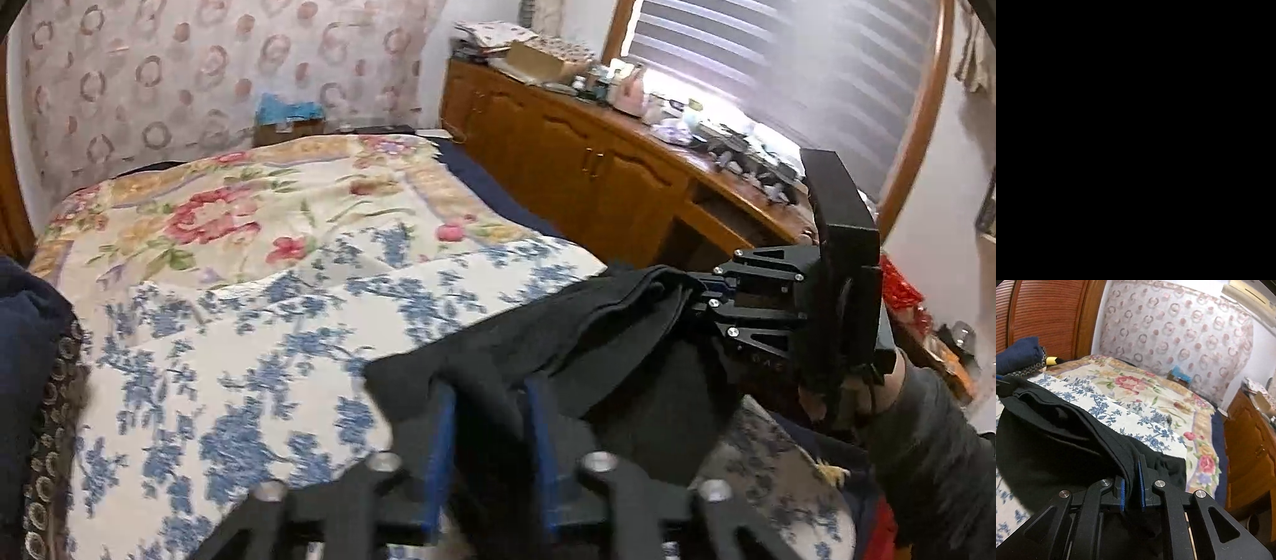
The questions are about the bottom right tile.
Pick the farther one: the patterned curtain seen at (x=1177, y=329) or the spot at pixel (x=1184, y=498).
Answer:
The patterned curtain seen at (x=1177, y=329).
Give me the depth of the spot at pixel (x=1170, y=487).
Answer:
About 6.8 cm.
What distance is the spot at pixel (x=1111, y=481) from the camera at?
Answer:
About 7.8 cm.
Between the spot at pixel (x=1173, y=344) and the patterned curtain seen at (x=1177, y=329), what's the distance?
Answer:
About 23.8 cm.
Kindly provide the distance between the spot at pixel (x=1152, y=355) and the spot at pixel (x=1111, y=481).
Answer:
About 205.1 cm.
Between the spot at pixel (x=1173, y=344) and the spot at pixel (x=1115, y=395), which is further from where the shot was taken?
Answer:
The spot at pixel (x=1173, y=344).
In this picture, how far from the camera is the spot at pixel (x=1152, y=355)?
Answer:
About 184.0 cm.
